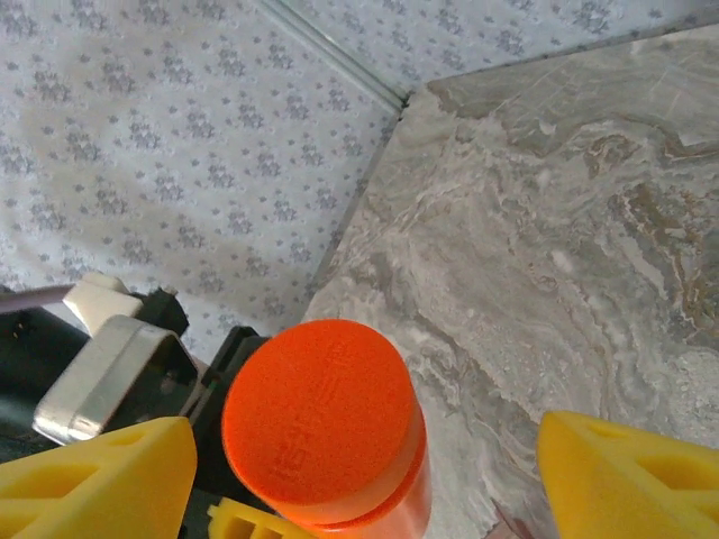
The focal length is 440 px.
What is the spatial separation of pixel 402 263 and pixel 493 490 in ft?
1.059

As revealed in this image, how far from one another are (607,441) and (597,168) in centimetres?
43.5

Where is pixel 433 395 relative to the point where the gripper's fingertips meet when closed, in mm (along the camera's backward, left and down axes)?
(-399, -80, 106)

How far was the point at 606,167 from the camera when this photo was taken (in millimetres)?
432

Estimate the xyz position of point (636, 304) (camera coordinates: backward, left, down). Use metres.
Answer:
(-0.360, -0.228, 0.029)

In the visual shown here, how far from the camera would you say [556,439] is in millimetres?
86

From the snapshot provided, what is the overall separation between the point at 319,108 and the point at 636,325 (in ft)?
2.122

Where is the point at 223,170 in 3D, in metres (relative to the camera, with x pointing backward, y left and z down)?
(-0.751, 0.237, -0.172)

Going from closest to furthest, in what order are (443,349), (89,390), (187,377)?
(89,390) → (187,377) → (443,349)

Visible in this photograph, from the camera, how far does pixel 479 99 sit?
63.8 centimetres

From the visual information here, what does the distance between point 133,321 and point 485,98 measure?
60.3cm

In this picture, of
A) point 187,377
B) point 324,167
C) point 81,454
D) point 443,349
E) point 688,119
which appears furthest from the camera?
point 324,167

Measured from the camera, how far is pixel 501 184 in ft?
1.757

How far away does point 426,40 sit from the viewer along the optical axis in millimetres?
660

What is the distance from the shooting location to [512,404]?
41.1cm

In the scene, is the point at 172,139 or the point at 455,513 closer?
the point at 455,513

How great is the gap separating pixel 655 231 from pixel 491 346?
18.2cm

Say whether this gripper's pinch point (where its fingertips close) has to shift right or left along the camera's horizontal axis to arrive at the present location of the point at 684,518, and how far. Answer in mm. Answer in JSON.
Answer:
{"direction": "right", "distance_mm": 39}

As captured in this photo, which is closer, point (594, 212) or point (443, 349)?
point (594, 212)

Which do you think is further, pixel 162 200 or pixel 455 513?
pixel 162 200

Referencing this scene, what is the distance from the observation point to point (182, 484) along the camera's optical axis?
89mm

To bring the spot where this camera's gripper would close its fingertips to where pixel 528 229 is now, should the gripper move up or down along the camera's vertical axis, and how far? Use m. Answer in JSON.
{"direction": "up", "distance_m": 0.079}

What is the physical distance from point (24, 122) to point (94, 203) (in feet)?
0.447

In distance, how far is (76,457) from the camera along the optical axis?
72 millimetres

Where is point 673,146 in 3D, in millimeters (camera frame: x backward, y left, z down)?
(-386, -278, -110)

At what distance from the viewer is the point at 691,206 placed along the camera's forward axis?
0.356 meters

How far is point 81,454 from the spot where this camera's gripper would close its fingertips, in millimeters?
52
